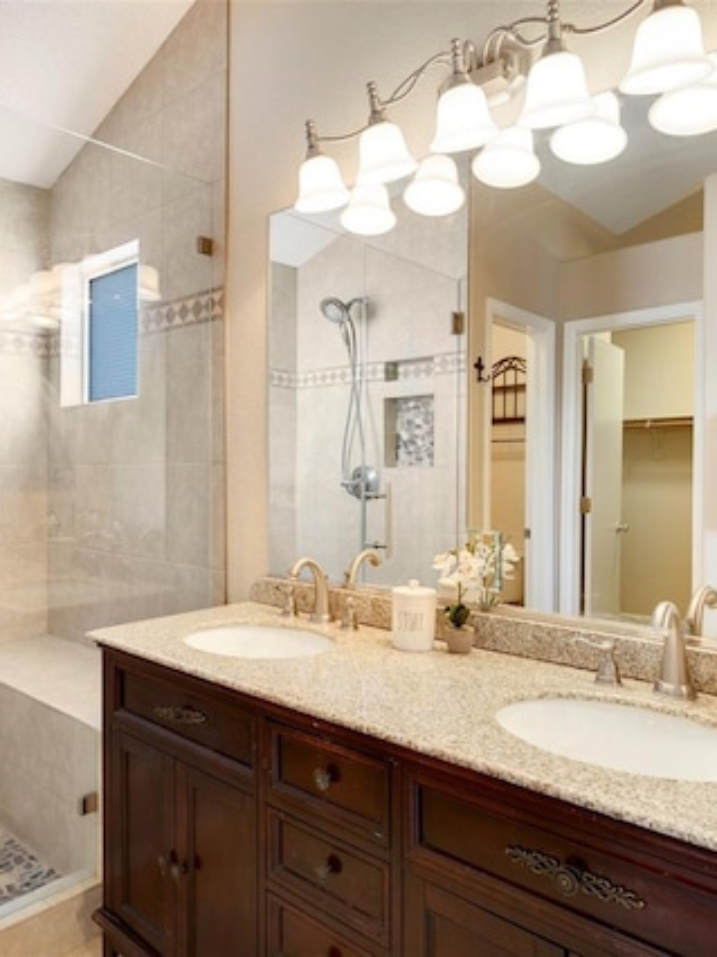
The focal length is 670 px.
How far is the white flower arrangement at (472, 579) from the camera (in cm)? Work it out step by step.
Opposite edges: (444, 615), (520, 554)
Real size: about 22.9 cm
Size in the image = sqrt((520 - 444)^2 + (615 - 554)^2) = 97 px
Depth = focal length * real size / size in the image = 670 * 22.9 / 97 = 158.2 cm
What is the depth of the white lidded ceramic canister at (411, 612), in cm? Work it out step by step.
Opposite edges: (414, 580), (414, 652)
Real size: about 16.8 cm
Size in the image = 652 - 580 = 72 px
Depth = focal length * real size / size in the image = 670 * 16.8 / 72 = 156.3 cm
